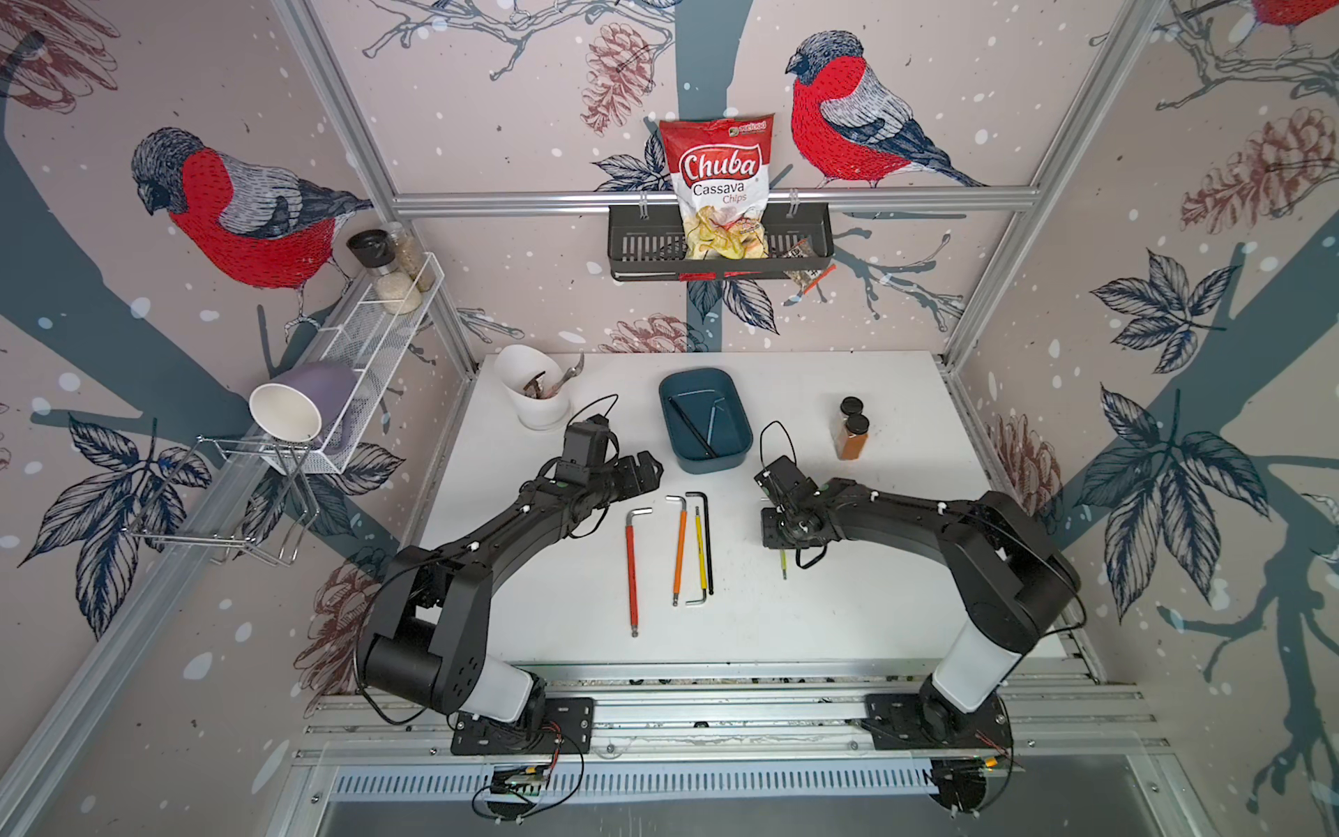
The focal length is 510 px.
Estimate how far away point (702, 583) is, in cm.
88.4
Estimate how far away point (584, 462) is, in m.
0.711
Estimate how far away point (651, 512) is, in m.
0.973
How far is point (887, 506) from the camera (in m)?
0.598
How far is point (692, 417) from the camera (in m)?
1.121
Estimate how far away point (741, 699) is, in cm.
78.2
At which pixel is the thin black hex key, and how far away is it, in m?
(708, 449), 1.062 m
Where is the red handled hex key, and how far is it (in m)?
(629, 526), 0.957 m
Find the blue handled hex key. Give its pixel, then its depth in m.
(710, 427), 1.099 m
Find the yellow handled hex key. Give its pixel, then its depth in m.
(698, 521), 0.963 m
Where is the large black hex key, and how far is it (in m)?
(709, 552), 0.922 m
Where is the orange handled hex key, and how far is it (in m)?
(682, 543), 0.934 m
